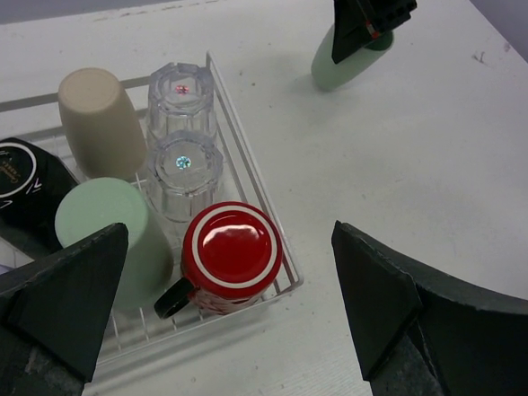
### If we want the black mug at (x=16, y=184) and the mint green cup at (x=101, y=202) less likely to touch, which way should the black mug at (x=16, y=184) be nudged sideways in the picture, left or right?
left

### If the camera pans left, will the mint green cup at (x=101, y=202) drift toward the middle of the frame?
yes

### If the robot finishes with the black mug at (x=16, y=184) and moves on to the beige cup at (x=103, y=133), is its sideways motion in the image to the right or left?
right

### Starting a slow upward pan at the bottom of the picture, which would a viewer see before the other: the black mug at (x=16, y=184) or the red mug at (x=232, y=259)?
the red mug

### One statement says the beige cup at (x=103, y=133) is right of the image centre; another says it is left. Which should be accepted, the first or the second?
the second

